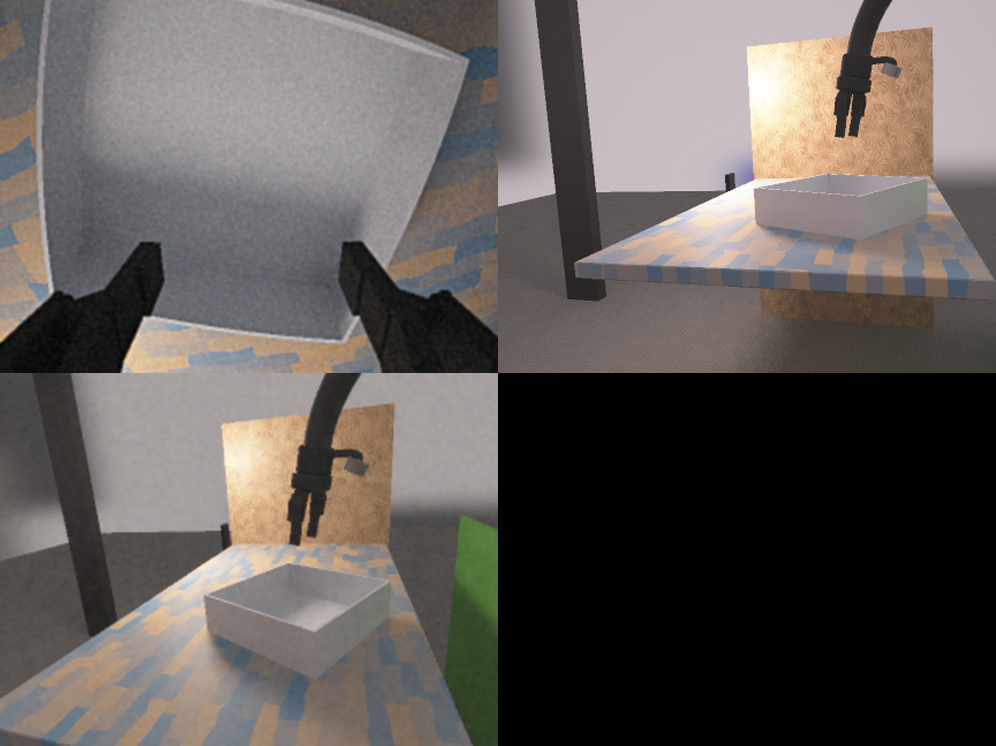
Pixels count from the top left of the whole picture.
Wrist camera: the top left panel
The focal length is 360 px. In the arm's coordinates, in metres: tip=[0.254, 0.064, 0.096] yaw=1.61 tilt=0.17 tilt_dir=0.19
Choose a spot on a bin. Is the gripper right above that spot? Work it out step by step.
Bin: at (229, 144)
Going straight down, the gripper lands at: (245, 131)
Gap right in the image ≈ -0.014 m
Gap up in the image ≈ -0.012 m
Image right, in the arm's axes = (cos(yaw), sin(yaw)) = (cos(1.61), sin(1.61)) = (-0.039, 0.999)
Image up, in the arm's axes = (-sin(yaw), cos(yaw)) = (-0.999, -0.039)
Move = gap right * image right + gap up * image up = -0.014 * (-0.039, 0.999) + (-0.012) * (-0.999, -0.039) = (0.013, -0.014) m
Goal = tip + move = (0.254, 0.064) + (0.013, -0.014) = (0.267, 0.050) m
Length of the move = sqrt(0.013^2 + (-0.014)^2) = 0.019 m
Lined up (within 0.02 m)? 0.019 < 0.02, so yes
